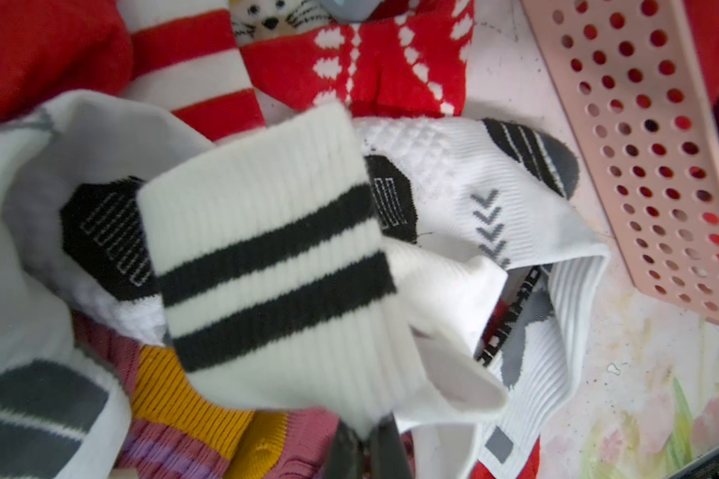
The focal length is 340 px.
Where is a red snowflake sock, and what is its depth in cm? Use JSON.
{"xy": [388, 65], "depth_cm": 17.2}
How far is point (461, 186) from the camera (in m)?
0.179
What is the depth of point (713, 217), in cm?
19.4
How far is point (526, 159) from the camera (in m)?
0.191
